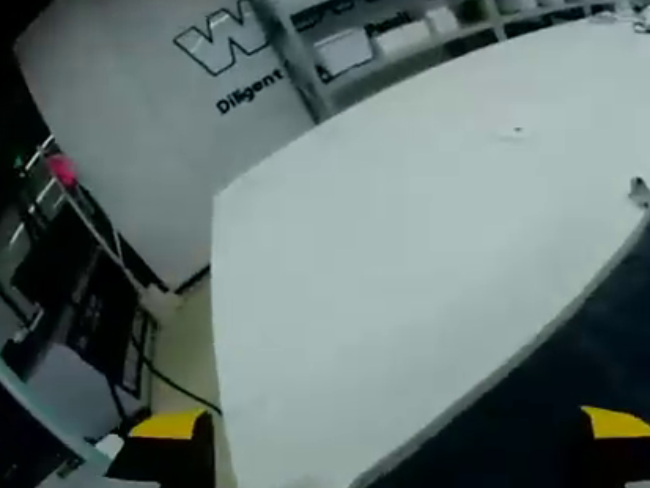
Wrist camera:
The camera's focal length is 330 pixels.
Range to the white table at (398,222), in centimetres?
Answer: about 35.8cm
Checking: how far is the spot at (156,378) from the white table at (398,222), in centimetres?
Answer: about 197.1cm
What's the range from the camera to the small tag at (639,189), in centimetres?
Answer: about 20.6cm
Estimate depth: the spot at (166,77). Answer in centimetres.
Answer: about 203.0cm
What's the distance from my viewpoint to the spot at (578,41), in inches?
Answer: about 25.2in
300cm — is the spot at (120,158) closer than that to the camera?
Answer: yes
